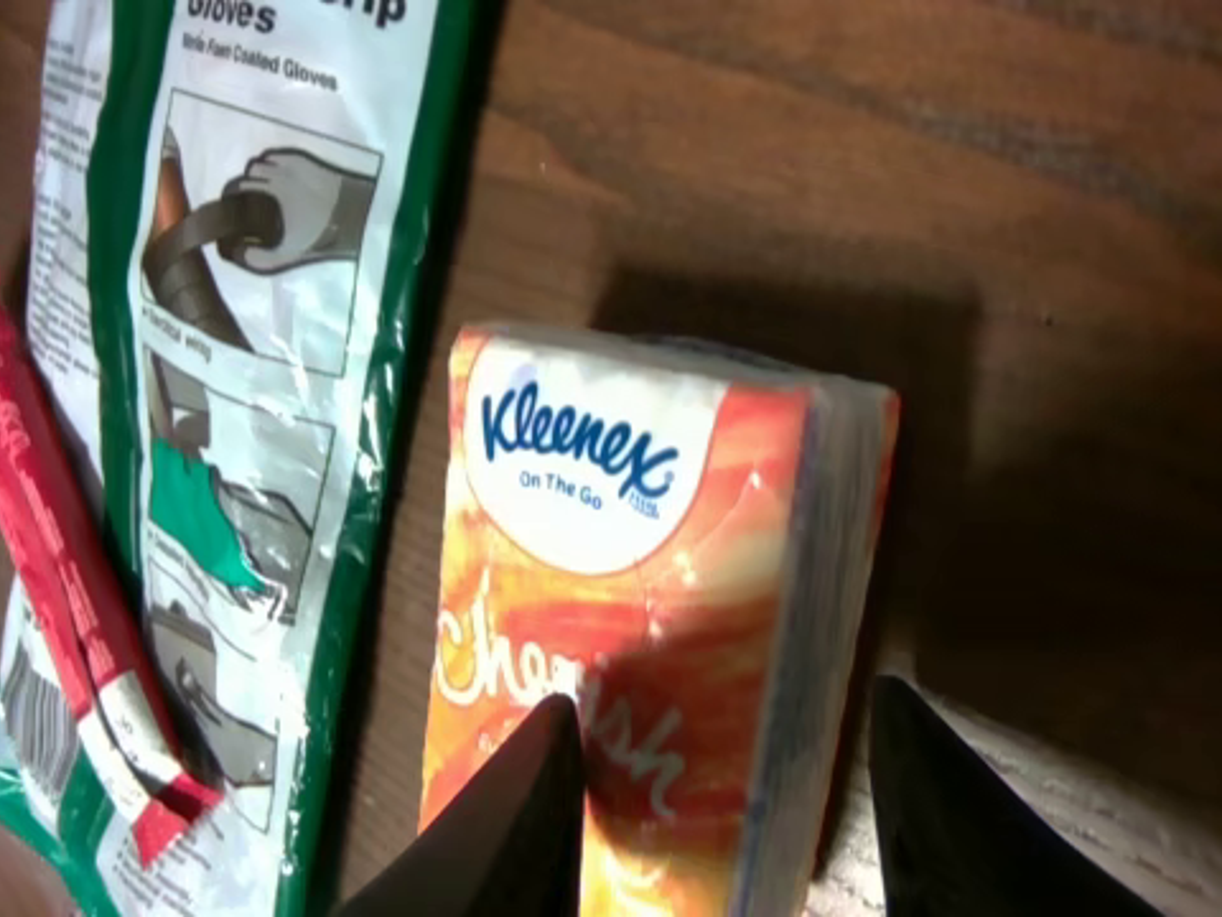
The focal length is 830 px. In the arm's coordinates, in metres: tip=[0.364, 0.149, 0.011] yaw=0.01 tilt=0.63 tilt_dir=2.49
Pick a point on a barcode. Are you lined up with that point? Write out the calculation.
Barcode: at (42, 729)
Going straight down, the gripper lands at: (703, 758)
Gap right in the image ≈ -0.201 m
Gap up in the image ≈ -0.042 m, ignoring height (the point only appears above the landing spot because of the viewpoint)
Image right, in the arm's axes = (cos(yaw), sin(yaw)) = (cos(0.01), sin(0.01)) = (1.000, 0.010)
Image up, in the arm's axes = (-sin(yaw), cos(yaw)) = (-0.010, 1.000)
Move = gap right * image right + gap up * image up = -0.201 * (1.000, 0.010) + (-0.042) * (-0.010, 1.000) = (-0.201, -0.044) m
Target = tip + move = (0.364, 0.149) + (-0.201, -0.044) = (0.163, 0.105) m
Distance to move = sqrt((-0.201)^2 + (-0.044)^2) = 0.206 m
Lined up (within 0.02 m)? 0.206 >= 0.02, so no
